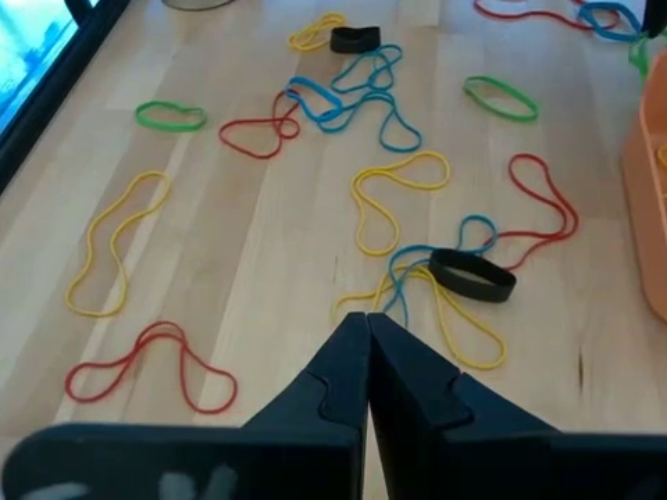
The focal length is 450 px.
What's the depth to the spot at pixel <460, 163>? ~0.386 m
distance camera the spot at pixel <203, 114> ~0.435 m
Give me the range from the camera to the spot at pixel <336, 149>. ~0.402 m
From the camera, how far is the spot at pixel <368, 64>? ~0.464 m
Can you measure the spot at pixel <157, 140> to the spot at pixel <460, 163>? ~0.278 m
